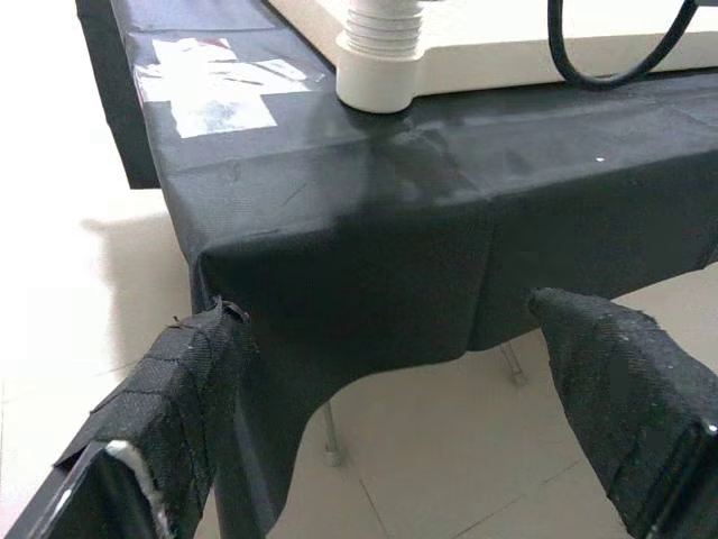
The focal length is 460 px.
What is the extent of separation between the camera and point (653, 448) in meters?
0.07

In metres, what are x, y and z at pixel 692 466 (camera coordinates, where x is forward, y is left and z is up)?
(0.061, -0.045, -0.027)

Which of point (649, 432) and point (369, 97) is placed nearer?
point (649, 432)

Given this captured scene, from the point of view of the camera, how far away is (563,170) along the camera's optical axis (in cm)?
28.9

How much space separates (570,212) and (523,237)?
3.7 centimetres

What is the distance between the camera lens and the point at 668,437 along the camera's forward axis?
6.3 centimetres

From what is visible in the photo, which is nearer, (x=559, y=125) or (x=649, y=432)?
(x=649, y=432)

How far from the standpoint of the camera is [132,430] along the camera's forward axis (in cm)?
6.1

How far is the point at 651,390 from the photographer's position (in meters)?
0.07

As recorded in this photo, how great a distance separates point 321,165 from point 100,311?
0.89m

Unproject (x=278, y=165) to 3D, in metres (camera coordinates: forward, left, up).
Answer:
(0.257, 0.046, 0.058)

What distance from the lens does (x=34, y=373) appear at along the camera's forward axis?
2.807ft

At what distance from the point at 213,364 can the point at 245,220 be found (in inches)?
5.78

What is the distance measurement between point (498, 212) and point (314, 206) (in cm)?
10.6

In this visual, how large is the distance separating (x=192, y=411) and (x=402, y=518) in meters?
0.81

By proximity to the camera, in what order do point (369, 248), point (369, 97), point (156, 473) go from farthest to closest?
point (369, 97)
point (369, 248)
point (156, 473)

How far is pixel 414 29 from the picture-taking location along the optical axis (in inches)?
11.19

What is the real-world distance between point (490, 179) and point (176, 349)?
23.2 centimetres

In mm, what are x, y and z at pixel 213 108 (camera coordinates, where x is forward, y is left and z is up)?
(293, 94, 103)

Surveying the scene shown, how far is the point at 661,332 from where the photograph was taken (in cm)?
7.5

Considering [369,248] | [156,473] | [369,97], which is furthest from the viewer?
[369,97]

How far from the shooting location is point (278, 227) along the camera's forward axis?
221 mm

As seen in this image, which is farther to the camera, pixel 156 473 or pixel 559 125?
pixel 559 125
